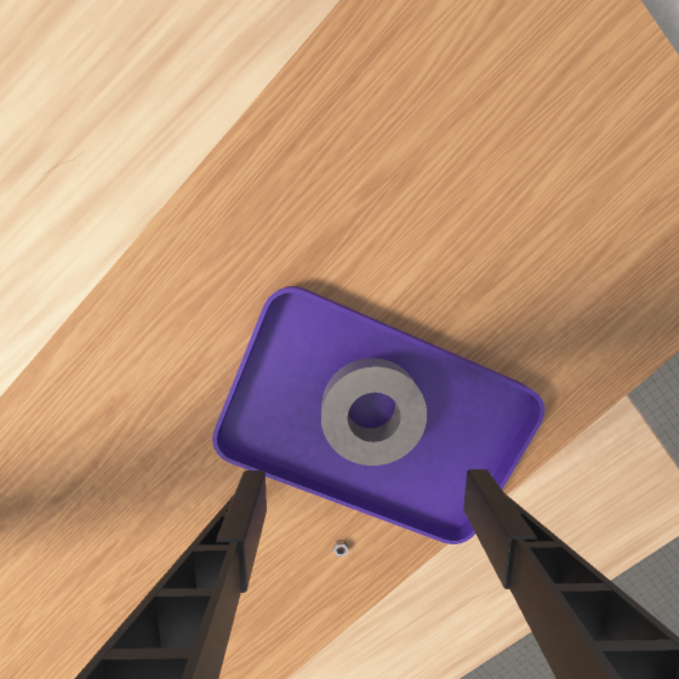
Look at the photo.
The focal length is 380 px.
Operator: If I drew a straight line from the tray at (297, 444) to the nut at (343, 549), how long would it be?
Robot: Around 8.8 centimetres
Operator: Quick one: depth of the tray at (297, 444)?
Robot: Around 24.9 centimetres
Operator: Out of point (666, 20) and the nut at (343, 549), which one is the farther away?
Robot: Point (666, 20)
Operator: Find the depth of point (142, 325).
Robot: Around 23.3 centimetres
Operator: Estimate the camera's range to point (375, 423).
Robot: Around 24.7 centimetres
